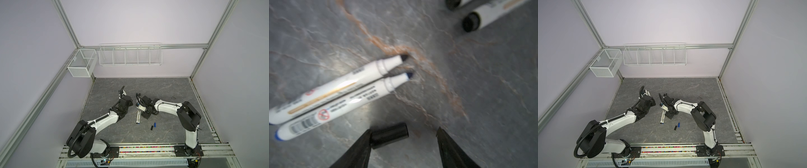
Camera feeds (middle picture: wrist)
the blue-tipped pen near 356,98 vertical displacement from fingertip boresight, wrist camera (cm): up 4.1
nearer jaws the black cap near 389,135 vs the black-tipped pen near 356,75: black cap
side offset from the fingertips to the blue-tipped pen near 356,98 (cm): left 3.8
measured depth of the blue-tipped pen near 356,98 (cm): 7.6
